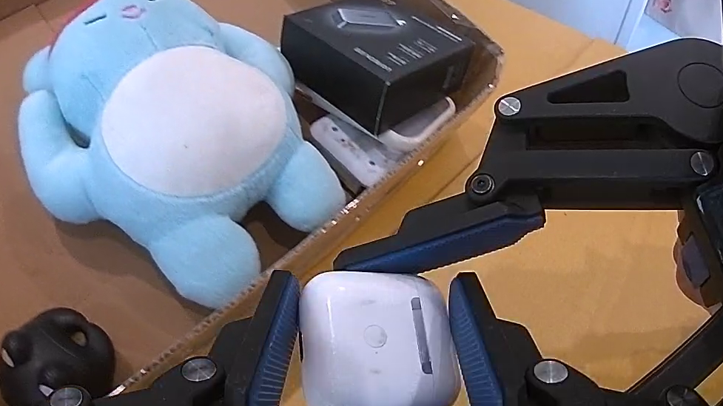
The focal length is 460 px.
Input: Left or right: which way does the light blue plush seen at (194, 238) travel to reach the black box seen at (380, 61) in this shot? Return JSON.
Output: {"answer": "right"}
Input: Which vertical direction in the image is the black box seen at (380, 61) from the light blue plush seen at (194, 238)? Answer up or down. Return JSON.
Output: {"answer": "up"}
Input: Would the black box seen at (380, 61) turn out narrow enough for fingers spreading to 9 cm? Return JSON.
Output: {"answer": false}
